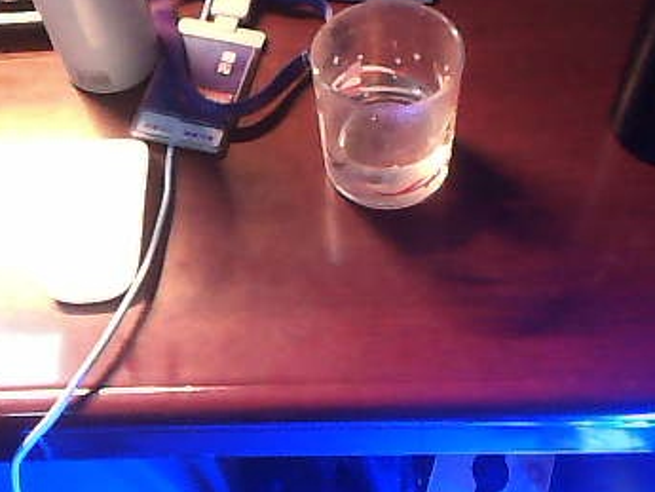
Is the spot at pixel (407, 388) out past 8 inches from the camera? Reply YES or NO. YES.
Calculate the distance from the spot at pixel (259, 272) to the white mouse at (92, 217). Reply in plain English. Straight-line distance, the spot at pixel (259, 272) to the white mouse at (92, 217): 4.1 inches.
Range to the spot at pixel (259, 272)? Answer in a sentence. The z-distance from the camera to the spot at pixel (259, 272) is 18.8 inches.
